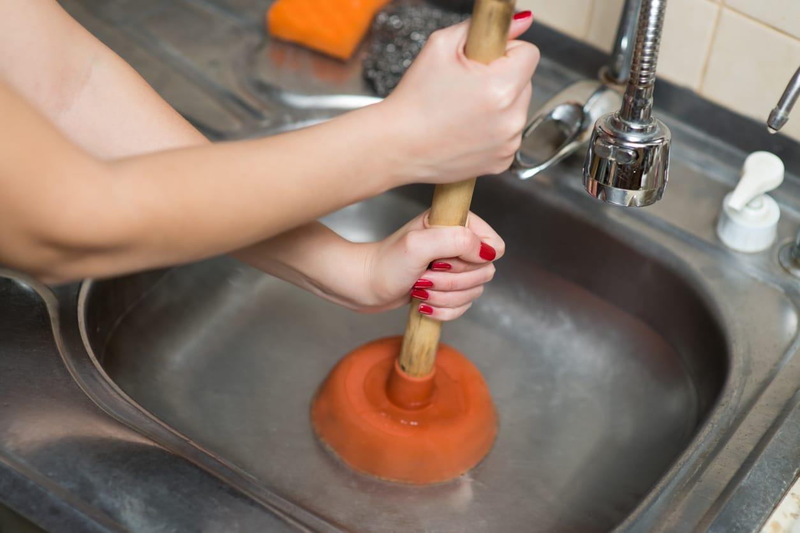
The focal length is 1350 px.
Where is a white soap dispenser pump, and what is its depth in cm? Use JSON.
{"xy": [752, 205], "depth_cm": 91.9}
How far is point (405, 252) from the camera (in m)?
0.79
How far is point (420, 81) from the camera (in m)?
0.70
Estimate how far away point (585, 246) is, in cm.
98.1
